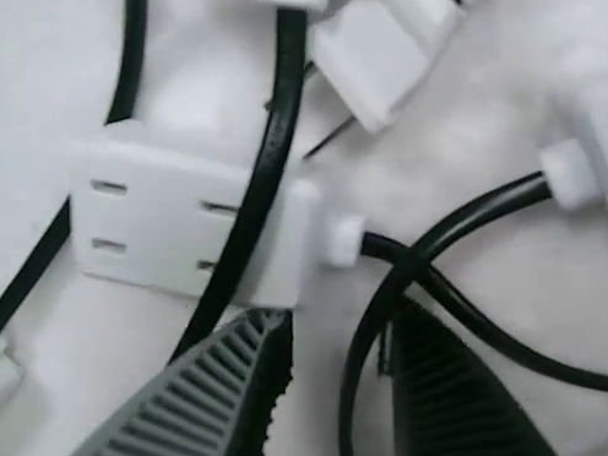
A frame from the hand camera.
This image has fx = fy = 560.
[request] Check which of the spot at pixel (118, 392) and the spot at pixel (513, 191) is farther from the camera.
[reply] spot at pixel (118, 392)
